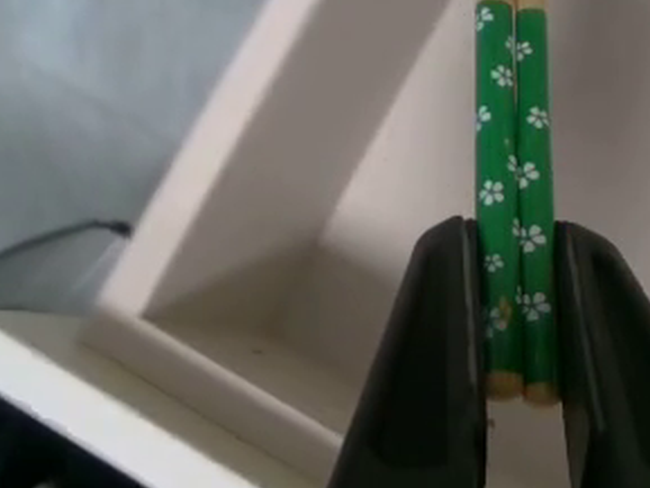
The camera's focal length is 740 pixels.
1. Depth of pixel [354, 212] from the viewer?
41 cm
2. Give me the range from the camera to pixel [381, 5].
34 cm
3. Compute the depth of pixel [160, 273] in camera coordinates.
31 cm
